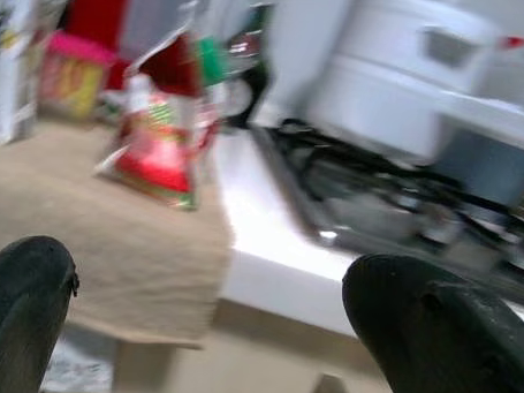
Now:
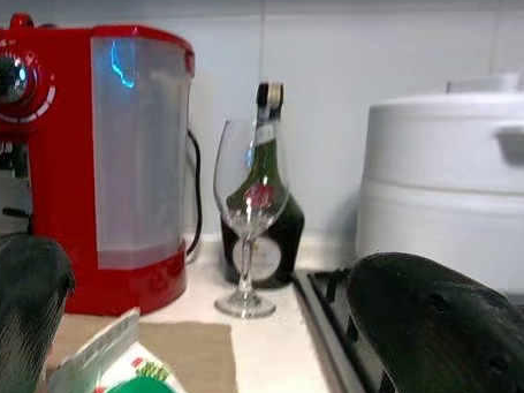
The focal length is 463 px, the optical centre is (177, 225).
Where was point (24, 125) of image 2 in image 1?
out of view
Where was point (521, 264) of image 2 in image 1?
[410, 128]
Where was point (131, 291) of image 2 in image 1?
hidden
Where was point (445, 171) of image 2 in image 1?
[387, 52]
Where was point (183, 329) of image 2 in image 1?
hidden
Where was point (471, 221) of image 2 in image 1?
[391, 92]
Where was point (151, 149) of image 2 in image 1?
out of view
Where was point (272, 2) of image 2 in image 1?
out of view
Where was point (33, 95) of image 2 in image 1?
out of view
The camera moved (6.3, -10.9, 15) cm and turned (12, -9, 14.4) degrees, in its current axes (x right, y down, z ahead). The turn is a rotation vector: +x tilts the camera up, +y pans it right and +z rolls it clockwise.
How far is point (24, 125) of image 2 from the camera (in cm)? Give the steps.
Same point in image 1: out of view, so can't triangulate
Estimated depth ≈ 43.3 cm
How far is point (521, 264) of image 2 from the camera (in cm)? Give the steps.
Same point in image 1: (410, 128)
Lens distortion: small
Without the rotation = (410, 128) rotated by (-12, 9, -14.4) degrees = (476, 154)
Parallax in y = 154 - 264 = -110 px
Pixels from centre = 154 - 225 = -71 px
Depth = (focal length * move down - pixels from centre * move ahead) / parallax = (463 * (-10.9) - (-71) * 15) / (-110) = (-5046.7 - (-1065)) / (-110) = -3981.7 / (-110) = 36.2 cm
